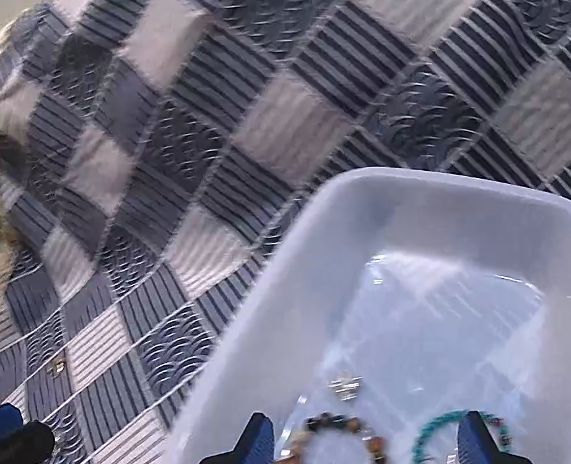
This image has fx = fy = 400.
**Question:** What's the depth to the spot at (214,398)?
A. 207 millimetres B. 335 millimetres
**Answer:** A.

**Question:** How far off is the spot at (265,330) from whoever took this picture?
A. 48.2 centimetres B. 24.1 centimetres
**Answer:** B.

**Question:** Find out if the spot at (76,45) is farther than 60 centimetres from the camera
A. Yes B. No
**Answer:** B.

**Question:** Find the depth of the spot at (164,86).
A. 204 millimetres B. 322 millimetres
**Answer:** B.

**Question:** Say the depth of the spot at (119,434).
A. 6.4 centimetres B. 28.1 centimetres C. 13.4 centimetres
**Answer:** B.

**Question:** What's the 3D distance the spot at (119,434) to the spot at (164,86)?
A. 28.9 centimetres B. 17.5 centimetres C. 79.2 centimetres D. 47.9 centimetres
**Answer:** A.

